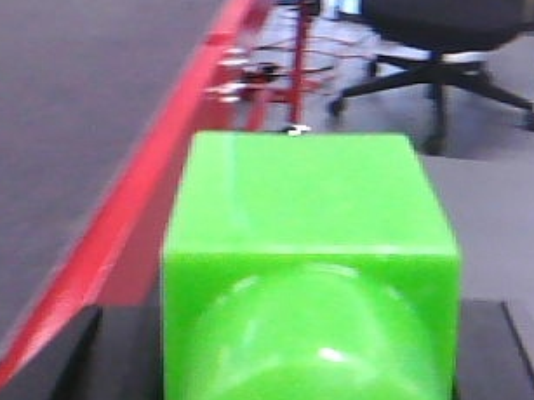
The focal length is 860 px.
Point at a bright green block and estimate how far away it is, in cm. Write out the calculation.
Pixel: (312, 261)
Edges: (166, 352), (454, 352)
Apparent size = 454 - 166 = 288 px
Real size: about 3.0 cm
Depth = focal length * real size / apparent size = 860 * 3.0 / 288 = 9.0 cm
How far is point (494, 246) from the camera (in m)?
1.955
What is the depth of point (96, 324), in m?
0.107
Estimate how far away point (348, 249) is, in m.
0.088
